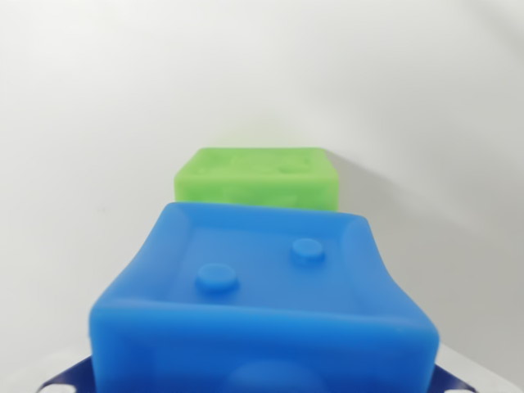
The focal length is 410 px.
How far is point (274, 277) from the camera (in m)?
0.087
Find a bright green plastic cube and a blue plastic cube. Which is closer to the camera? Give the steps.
Bright green plastic cube: pixel (281, 178), depth ≈ 13.4 cm
Blue plastic cube: pixel (268, 295), depth ≈ 8.1 cm
Compare the depths: 8.1 < 13.4
Closer to the camera: blue plastic cube
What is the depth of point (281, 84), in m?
0.171
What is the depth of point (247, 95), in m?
0.172
